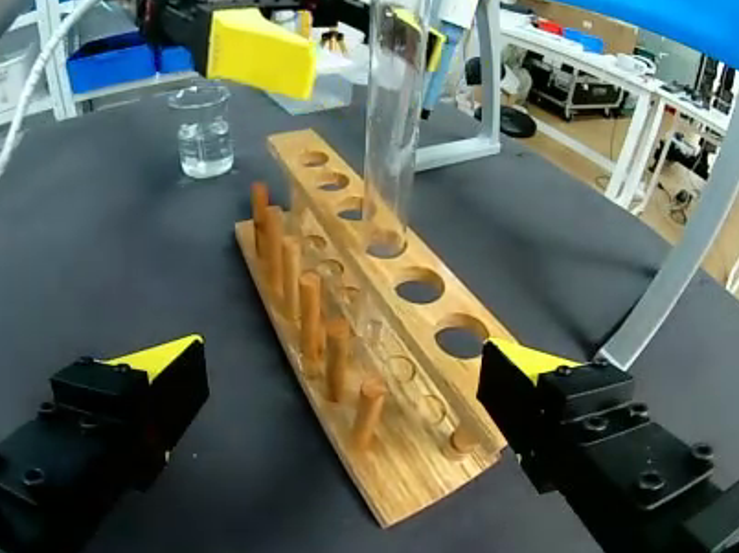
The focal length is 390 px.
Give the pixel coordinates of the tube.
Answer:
[394,92]

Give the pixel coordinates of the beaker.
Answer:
(199,131)

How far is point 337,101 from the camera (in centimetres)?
51.7

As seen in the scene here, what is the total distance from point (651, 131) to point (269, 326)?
5.833 ft

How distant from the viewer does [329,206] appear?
198 mm

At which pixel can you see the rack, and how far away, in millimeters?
[375,331], 228 millimeters

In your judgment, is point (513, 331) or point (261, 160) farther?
point (261, 160)

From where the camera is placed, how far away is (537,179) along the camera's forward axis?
1.345ft

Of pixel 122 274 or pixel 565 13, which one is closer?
pixel 122 274

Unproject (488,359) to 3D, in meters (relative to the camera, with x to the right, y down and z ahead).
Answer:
(0.034, 0.024, 0.106)

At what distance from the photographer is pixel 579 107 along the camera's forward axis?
2.673 metres

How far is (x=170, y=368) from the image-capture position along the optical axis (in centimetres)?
8.8

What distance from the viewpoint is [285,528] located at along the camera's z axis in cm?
15.6

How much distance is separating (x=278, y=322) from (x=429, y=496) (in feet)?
0.440

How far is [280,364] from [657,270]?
0.344 meters

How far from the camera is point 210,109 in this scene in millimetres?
316

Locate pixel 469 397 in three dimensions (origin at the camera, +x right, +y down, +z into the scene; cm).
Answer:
(3.4, 4.3, 12.6)

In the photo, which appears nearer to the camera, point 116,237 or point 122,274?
point 122,274

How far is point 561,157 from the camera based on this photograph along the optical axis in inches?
88.38

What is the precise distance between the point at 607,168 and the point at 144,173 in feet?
7.300
